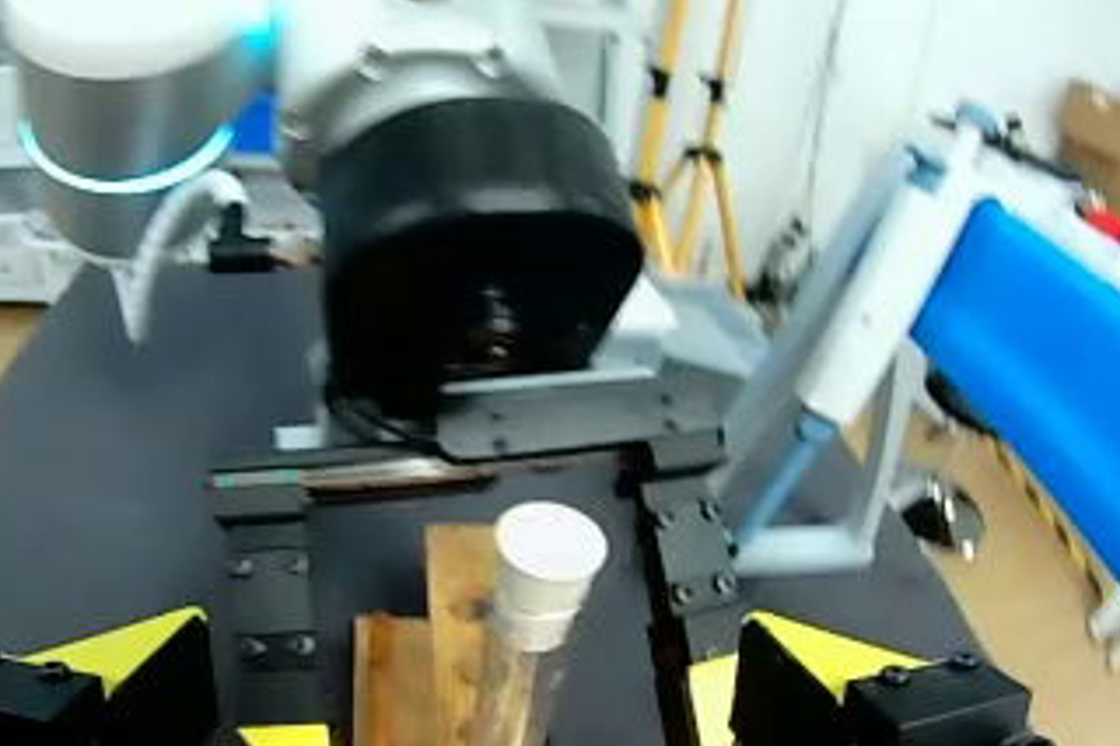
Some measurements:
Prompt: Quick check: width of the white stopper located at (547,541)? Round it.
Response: approx. 2 centimeters

